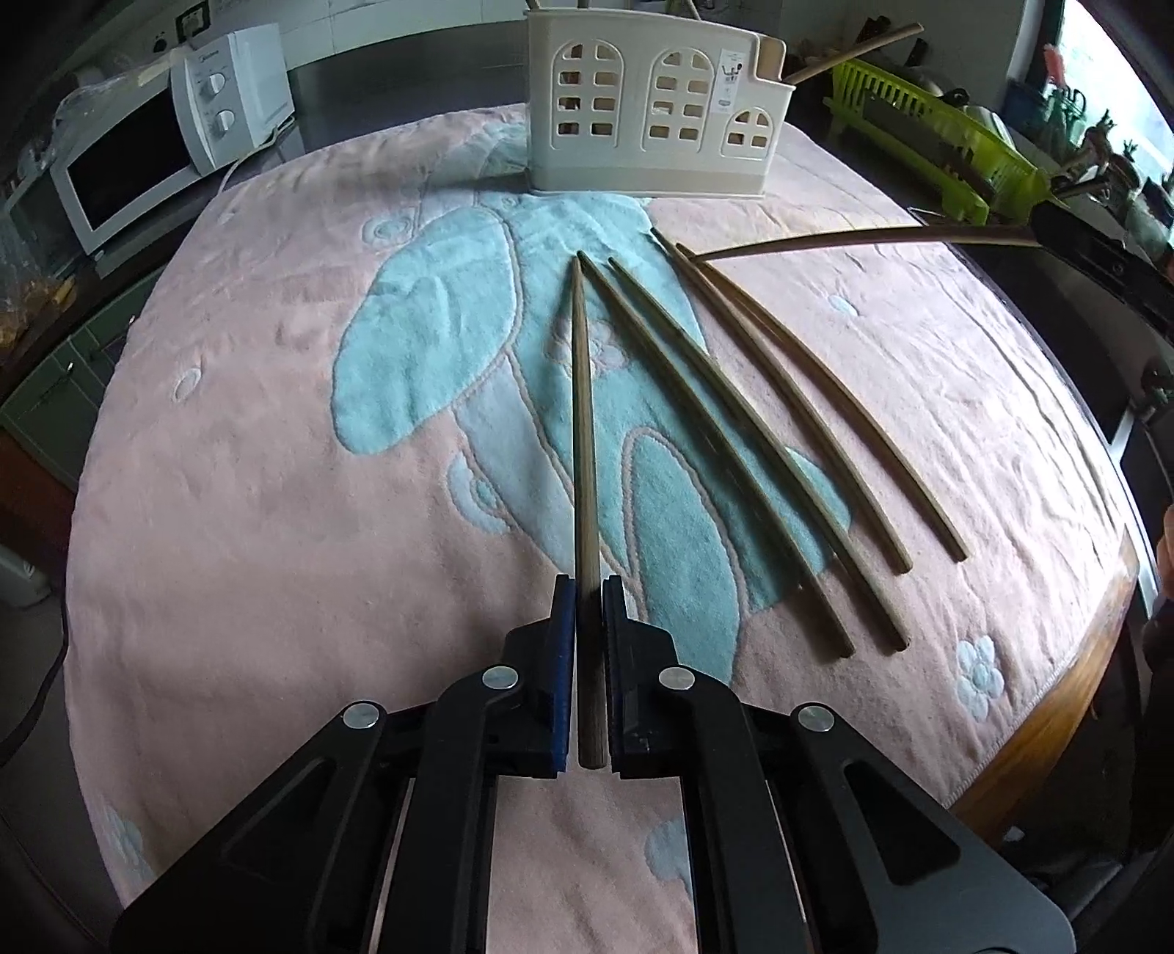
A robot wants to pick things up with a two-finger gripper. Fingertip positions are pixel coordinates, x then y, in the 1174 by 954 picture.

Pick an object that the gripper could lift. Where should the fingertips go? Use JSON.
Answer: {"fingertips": [[546, 386], [615, 388]]}

